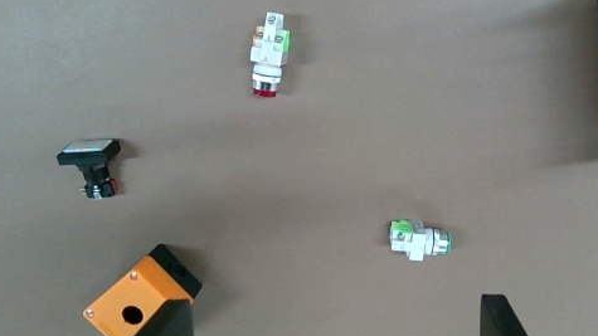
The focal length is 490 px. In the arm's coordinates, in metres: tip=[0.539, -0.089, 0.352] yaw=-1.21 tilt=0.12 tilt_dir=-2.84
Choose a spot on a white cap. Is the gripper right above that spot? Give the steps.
White cap: pixel (88, 147)
Going straight down, the gripper lands at: (363, 112)
Error right in the picture: about -0.284 m
Error up in the picture: about -0.028 m
Picture right, in the arm's axes = (cos(yaw), sin(yaw)) = (cos(-1.21), sin(-1.21)) = (0.353, -0.936)
Picture up, in the arm's axes = (-sin(yaw), cos(yaw)) = (0.936, 0.353)
Move = error right * picture right + error up * picture up = -0.284 * (0.353, -0.936) + (-0.028) * (0.936, 0.353) = (-0.126, 0.256) m
Goal = tip + move = (0.539, -0.089) + (-0.126, 0.256) = (0.413, 0.167) m
Length of the move = sqrt((-0.126)^2 + 0.256^2) = 0.285 m
Lined up (within 0.02 m)? 0.285 >= 0.02, so no
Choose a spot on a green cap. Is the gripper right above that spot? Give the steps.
Green cap: pixel (418, 238)
Going straight down, the gripper lands at: (363, 112)
Error right in the picture: about 0.056 m
Error up in the picture: about -0.130 m
Picture right, in the arm's axes = (cos(yaw), sin(yaw)) = (cos(-1.21), sin(-1.21)) = (0.353, -0.936)
Picture up, in the arm's axes = (-sin(yaw), cos(yaw)) = (0.936, 0.353)
Move = error right * picture right + error up * picture up = 0.056 * (0.353, -0.936) + (-0.130) * (0.936, 0.353) = (-0.102, -0.098) m
Goal = tip + move = (0.539, -0.089) + (-0.102, -0.098) = (0.437, -0.187) m
Length of the move = sqrt((-0.102)^2 + (-0.098)^2) = 0.141 m
Lined up (within 0.02 m)? 0.141 >= 0.02, so no
